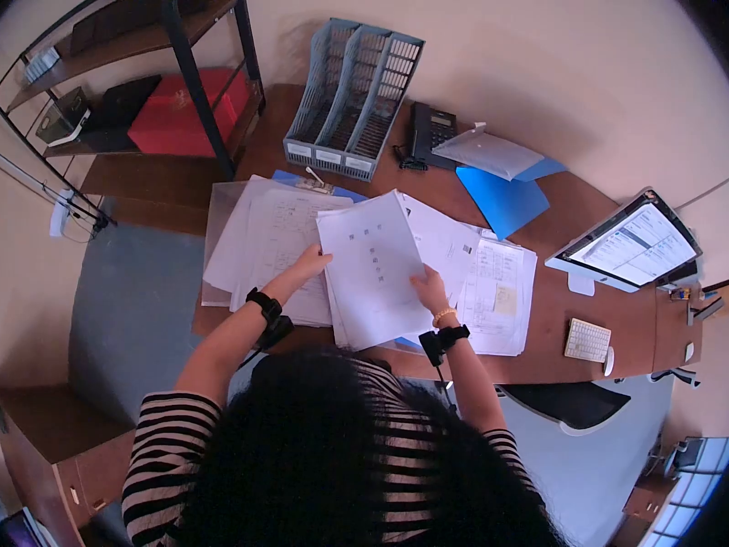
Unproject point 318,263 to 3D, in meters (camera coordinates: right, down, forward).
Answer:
(-0.083, -0.018, 0.502)

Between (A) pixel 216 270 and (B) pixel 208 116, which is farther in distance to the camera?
(A) pixel 216 270

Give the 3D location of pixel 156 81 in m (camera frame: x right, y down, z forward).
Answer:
(-0.590, -0.565, 0.493)

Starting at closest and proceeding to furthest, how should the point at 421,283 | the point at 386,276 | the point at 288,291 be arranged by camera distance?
the point at 288,291
the point at 421,283
the point at 386,276

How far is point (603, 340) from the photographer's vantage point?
2.263 ft

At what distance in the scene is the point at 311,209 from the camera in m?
0.637

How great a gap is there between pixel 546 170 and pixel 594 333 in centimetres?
55.5

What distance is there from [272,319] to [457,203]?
22.28 inches

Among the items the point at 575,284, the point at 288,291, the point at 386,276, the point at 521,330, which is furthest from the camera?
the point at 575,284

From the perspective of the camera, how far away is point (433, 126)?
28.06 inches

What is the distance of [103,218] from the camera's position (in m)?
1.064

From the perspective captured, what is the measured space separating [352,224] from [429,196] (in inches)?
9.77

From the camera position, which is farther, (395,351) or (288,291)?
(395,351)

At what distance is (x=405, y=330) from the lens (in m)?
0.612

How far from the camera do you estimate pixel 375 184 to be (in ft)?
2.274

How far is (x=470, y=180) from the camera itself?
28.71 inches

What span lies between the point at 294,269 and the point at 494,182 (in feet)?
2.122

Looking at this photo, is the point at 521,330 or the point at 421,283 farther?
the point at 521,330

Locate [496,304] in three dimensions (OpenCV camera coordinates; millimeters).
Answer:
(346, 80, 668)

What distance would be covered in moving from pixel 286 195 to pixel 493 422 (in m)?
0.638

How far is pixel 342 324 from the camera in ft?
1.931

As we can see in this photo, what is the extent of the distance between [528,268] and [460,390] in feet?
1.510

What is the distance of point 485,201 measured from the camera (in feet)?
2.359
